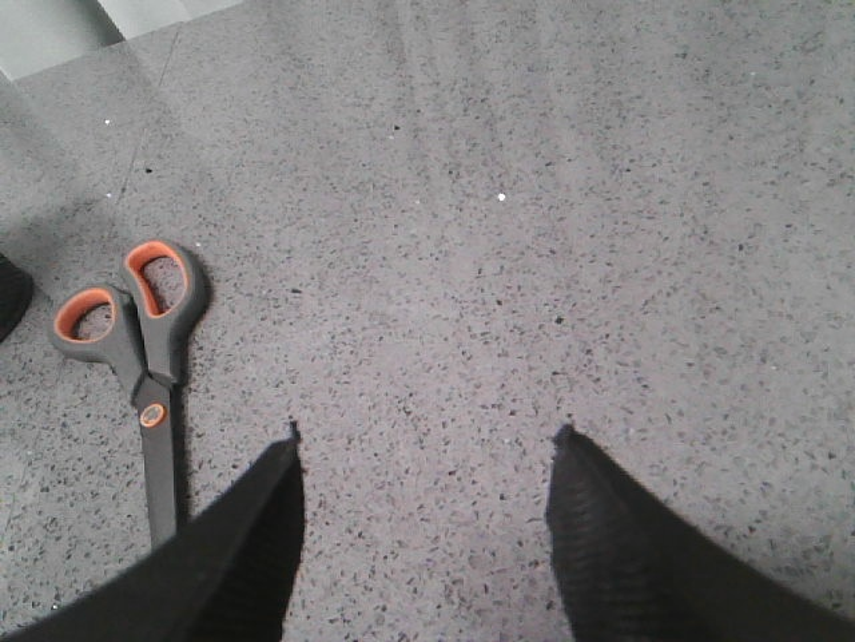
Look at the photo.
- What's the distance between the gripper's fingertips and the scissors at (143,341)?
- Around 24.0 centimetres.
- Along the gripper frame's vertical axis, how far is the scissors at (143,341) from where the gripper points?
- Down 5.4 centimetres.
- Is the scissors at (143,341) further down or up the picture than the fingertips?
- Up.
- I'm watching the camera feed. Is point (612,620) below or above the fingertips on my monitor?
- Below.
